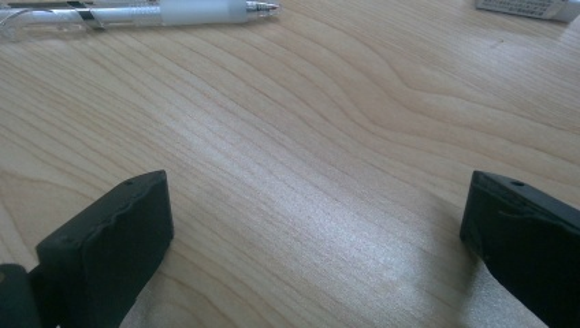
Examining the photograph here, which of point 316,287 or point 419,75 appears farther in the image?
point 419,75

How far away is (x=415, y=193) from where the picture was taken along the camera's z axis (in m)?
0.102

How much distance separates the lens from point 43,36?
0.456ft

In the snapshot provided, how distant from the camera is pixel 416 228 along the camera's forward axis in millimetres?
97

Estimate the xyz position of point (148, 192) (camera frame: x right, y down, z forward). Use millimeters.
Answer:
(-35, 7, 73)

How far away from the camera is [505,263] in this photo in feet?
0.230

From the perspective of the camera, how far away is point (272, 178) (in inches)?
4.15

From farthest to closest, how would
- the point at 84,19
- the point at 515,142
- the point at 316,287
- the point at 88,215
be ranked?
the point at 84,19, the point at 515,142, the point at 316,287, the point at 88,215

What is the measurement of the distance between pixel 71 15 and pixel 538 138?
20.3cm

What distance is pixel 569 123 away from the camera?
11.5cm

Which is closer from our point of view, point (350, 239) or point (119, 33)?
point (350, 239)

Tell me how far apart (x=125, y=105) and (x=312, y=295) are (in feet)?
0.335

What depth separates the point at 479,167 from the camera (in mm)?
107

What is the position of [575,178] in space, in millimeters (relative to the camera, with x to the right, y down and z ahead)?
(101, 5, 104)

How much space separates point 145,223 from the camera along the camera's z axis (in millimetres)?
72

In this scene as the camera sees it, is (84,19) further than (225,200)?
Yes

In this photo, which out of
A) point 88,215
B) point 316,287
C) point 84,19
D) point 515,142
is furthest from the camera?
point 84,19

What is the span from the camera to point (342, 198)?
10.2 cm

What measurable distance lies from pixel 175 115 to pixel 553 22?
7.04 inches

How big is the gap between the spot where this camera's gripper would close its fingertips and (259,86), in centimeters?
4.6

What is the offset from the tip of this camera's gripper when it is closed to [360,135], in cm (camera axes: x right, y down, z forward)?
(1.8, -1.7, 0.1)

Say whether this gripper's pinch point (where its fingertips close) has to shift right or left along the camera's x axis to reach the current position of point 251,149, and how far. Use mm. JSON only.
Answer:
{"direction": "left", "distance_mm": 23}

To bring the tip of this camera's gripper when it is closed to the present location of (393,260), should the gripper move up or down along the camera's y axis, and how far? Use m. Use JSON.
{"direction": "down", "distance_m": 0.024}

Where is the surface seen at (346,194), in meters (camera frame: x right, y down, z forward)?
(0.020, 0.011, 0.103)

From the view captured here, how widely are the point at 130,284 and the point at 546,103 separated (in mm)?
158

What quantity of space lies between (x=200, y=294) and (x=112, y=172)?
0.180 ft

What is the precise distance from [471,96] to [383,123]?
40 mm
